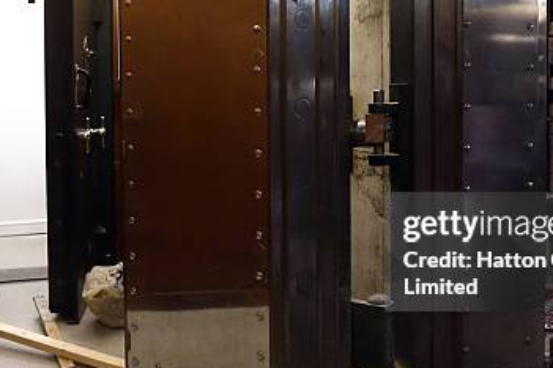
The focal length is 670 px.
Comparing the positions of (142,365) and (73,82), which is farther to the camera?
(73,82)

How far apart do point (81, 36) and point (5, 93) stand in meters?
2.79

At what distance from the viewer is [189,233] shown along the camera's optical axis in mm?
2182

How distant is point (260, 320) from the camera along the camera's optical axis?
2.04 meters

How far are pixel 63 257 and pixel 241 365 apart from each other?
4.82 feet

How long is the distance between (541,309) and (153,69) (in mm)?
1598

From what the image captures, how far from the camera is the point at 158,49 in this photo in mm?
2183

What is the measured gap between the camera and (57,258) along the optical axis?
328 cm

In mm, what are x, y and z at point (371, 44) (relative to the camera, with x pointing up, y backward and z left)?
(550, -2596, -373)

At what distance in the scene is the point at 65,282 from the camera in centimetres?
323

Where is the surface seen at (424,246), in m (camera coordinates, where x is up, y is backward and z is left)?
(-0.20, -2.19, -0.49)

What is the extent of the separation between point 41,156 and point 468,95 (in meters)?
4.59

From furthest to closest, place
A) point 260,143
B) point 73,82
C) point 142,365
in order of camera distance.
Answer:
point 73,82, point 142,365, point 260,143

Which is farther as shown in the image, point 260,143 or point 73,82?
point 73,82

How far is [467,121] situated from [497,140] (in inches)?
5.9

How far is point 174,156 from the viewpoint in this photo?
2190 millimetres

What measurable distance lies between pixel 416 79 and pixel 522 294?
881mm

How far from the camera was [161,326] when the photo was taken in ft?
7.49

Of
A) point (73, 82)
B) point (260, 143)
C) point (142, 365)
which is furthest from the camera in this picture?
point (73, 82)

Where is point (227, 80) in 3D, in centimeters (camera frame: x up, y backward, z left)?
(32, -204, 15)

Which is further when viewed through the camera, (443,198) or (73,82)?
(73,82)

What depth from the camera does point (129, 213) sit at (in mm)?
2314

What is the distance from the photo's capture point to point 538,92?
228 cm
